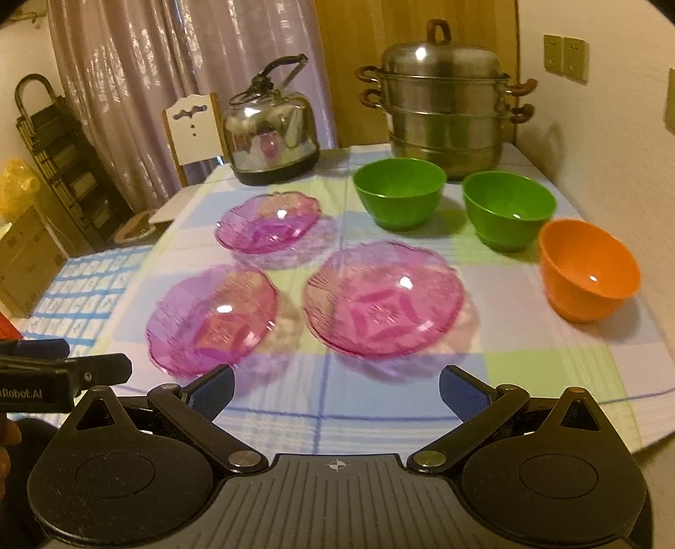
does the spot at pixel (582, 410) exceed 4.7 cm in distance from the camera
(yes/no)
Yes.

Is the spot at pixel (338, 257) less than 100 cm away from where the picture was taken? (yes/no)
Yes.

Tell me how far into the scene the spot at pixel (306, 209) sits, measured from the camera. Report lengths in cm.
53 cm.

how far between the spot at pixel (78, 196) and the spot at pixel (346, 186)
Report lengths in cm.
208 cm.

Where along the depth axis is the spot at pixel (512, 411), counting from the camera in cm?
7 cm.

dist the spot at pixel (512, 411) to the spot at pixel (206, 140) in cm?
181 cm.

